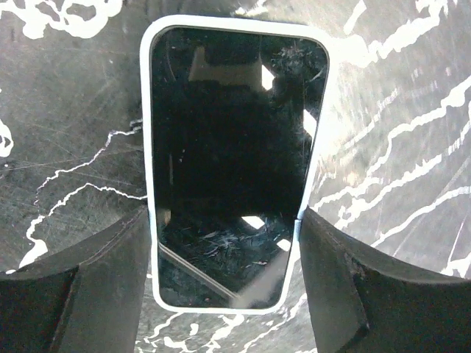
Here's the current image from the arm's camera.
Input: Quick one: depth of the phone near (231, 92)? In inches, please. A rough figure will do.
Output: 4 in.
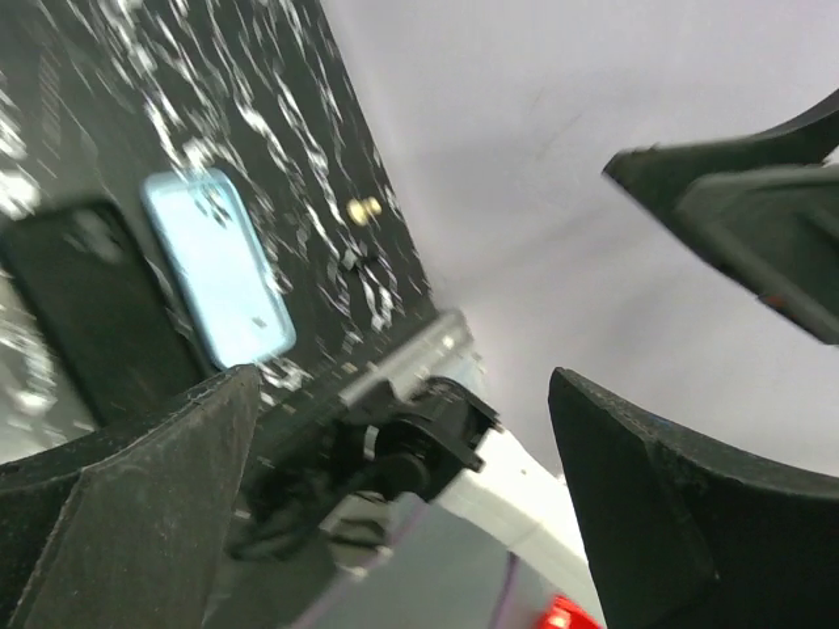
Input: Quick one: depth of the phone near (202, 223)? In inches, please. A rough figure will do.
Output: 16 in.
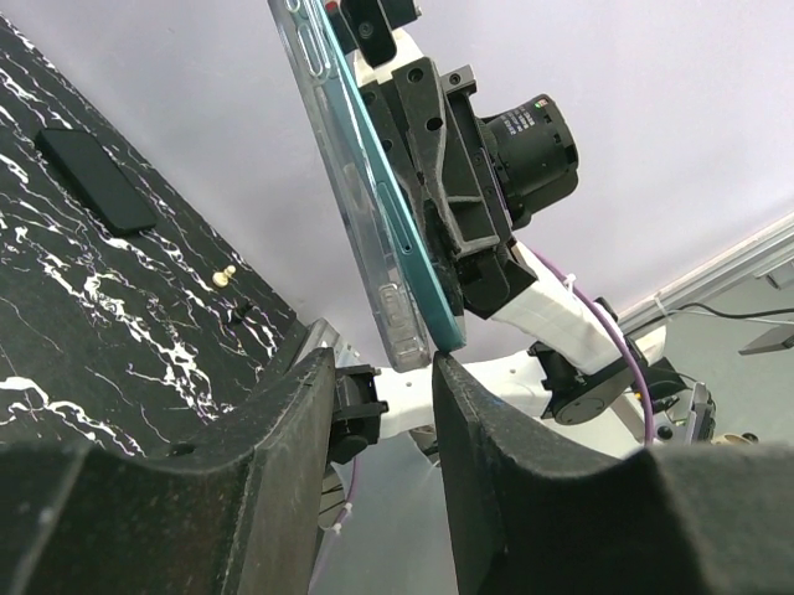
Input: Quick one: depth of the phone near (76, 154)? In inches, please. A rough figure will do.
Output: 23 in.
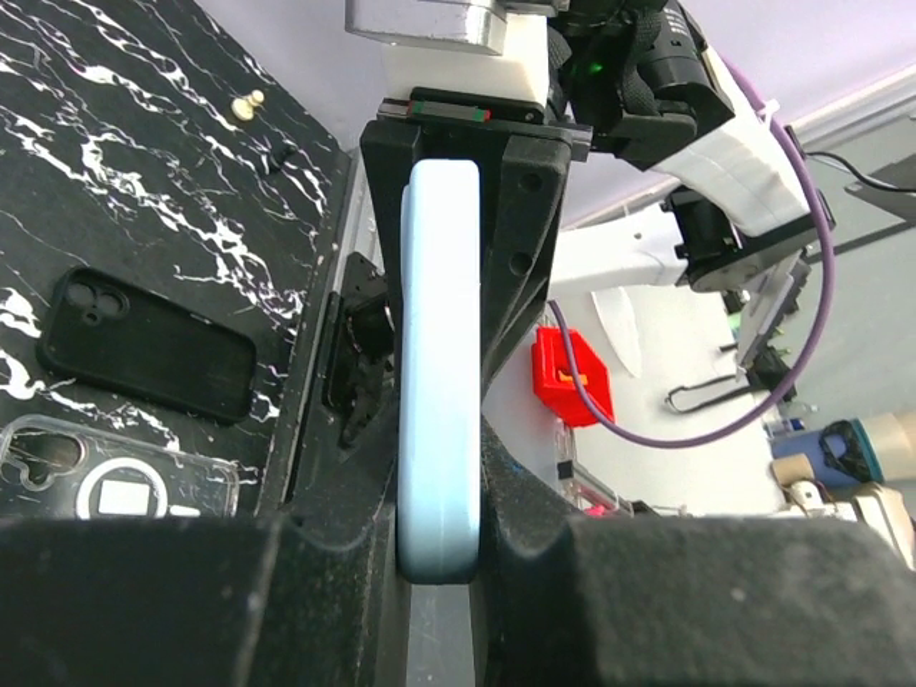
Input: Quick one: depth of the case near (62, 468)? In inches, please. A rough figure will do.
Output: 13 in.
